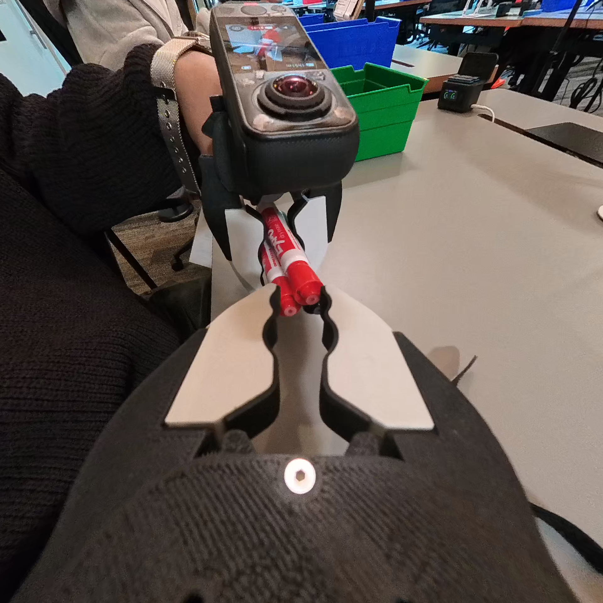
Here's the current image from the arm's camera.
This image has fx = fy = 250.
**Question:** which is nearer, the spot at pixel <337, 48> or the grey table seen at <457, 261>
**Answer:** grey table seen at <457, 261>

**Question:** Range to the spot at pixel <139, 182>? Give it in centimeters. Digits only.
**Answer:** 25.4

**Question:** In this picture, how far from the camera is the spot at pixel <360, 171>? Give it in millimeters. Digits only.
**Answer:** 439

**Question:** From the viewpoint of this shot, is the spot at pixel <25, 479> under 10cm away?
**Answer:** no

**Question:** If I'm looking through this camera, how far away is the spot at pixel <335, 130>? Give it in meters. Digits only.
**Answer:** 0.085

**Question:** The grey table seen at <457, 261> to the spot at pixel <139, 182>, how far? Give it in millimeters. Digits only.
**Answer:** 345

